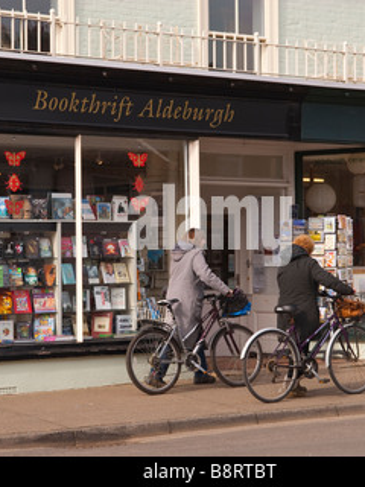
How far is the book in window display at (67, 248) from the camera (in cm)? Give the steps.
Opposite edges: (67, 236), (67, 257)
Actual span ≈ 27.8 cm
Apparent span = 257 - 236 = 21 px
Focal length ≈ 1020 px
Depth = focal length × actual span / apparent span = 1020 × 27.8 / 21 = 1350.3 cm
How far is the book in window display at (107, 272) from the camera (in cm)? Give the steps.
Opposite edges: (105, 262), (109, 283)
Actual span ≈ 29.1 cm
Apparent span = √((109 - 105)² + (283 - 262)²) = 21 px
Depth = focal length × actual span / apparent span = 1020 × 29.1 / 21 = 1413.4 cm
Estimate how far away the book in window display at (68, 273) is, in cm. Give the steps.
Opposite edges: (67, 262), (68, 284)
Actual span ≈ 28.6 cm
Apparent span = √((68 - 67)² + (284 - 262)²) = 22 px
Depth = focal length × actual span / apparent span = 1020 × 28.6 / 22 = 1326.0 cm
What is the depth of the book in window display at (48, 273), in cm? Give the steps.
Opposite edges: (47, 263), (47, 287)
Actual span ≈ 30.0 cm
Apparent span = 287 - 263 = 24 px
Depth = focal length × actual span / apparent span = 1020 × 30.0 / 24 = 1275.0 cm
